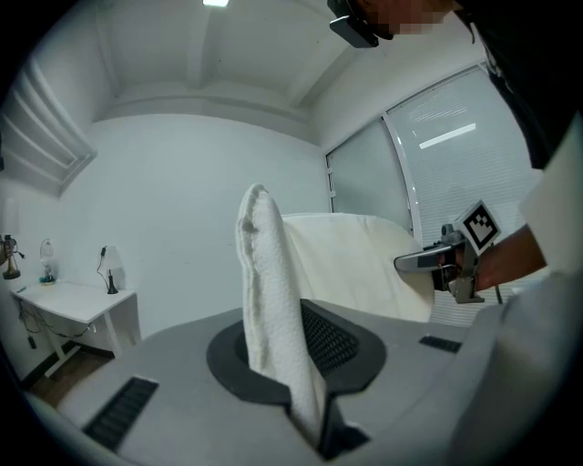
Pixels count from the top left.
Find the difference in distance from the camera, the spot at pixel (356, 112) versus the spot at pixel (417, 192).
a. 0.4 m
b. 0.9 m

a. 0.4 m

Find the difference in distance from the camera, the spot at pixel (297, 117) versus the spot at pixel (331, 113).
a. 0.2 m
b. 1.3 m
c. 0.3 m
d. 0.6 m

c. 0.3 m

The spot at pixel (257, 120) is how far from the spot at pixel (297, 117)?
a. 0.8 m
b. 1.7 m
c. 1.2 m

a. 0.8 m

